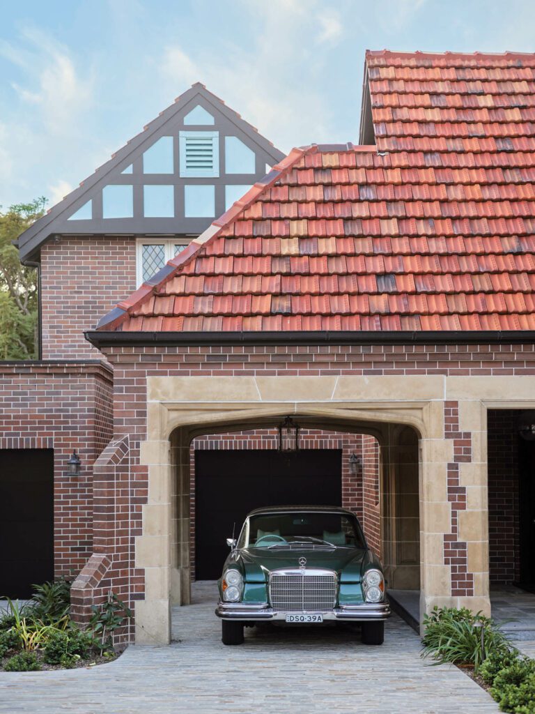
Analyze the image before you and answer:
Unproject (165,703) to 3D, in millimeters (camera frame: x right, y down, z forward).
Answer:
(-860, 2920, 7418)

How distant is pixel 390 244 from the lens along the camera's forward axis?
36.6 ft

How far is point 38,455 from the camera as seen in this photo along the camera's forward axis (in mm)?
13594

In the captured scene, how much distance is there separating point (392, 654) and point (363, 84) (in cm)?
949

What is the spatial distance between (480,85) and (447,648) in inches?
334

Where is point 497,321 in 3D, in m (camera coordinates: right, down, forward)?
(2.68, -0.41, 10.30)

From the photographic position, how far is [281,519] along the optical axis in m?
11.0

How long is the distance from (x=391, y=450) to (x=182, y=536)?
11.3 ft

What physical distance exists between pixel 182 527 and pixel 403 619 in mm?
3477

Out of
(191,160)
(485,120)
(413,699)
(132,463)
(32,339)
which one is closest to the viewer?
(413,699)

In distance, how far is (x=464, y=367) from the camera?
10.3m

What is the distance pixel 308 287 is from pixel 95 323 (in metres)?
6.38

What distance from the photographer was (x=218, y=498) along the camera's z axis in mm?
15914

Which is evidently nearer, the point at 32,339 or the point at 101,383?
the point at 101,383

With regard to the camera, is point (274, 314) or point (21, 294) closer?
point (274, 314)

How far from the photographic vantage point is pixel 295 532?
1080 centimetres

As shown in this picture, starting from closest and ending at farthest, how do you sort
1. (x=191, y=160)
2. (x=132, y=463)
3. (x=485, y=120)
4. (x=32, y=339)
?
(x=132, y=463)
(x=485, y=120)
(x=191, y=160)
(x=32, y=339)

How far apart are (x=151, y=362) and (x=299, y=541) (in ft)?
9.15

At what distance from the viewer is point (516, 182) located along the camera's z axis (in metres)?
11.9

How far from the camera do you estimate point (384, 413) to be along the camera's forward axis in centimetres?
1029

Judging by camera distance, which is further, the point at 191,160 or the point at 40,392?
the point at 191,160

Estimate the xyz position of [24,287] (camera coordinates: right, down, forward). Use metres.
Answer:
(-9.45, -2.70, 34.28)

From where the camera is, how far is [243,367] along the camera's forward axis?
10234 mm
